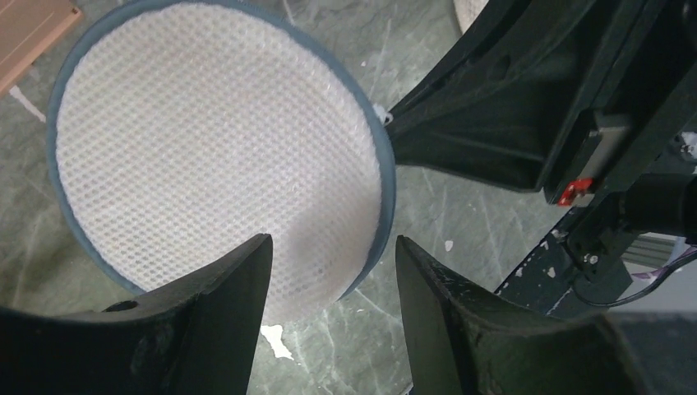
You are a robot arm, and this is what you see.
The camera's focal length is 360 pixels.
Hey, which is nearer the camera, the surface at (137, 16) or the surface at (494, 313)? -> the surface at (494, 313)
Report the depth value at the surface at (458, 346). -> approximately 0.065 m
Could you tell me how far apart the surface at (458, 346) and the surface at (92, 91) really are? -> approximately 0.175 m
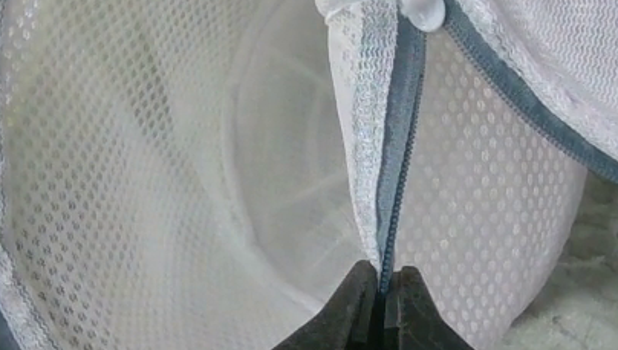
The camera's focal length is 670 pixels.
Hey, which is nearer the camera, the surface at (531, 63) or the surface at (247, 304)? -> the surface at (531, 63)
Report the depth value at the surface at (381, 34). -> approximately 0.141 m
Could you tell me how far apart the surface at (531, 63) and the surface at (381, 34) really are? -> approximately 0.032 m
